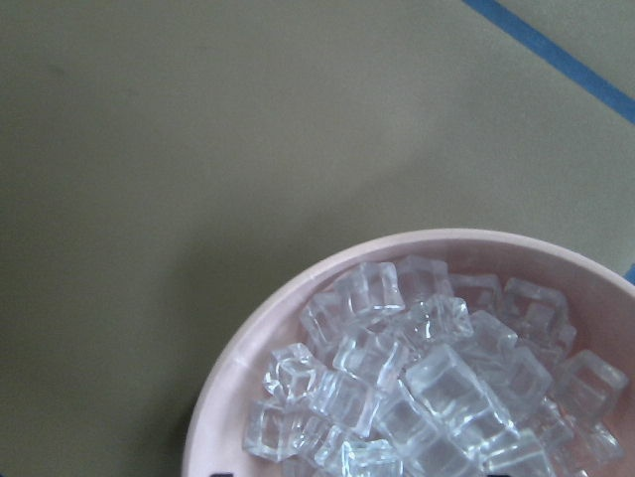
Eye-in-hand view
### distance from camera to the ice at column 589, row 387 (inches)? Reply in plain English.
8.2 in or so.

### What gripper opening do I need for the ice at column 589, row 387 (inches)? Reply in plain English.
Just about 1.2 in.

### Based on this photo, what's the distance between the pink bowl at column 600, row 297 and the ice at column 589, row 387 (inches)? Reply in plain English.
I'd say 2.2 in.

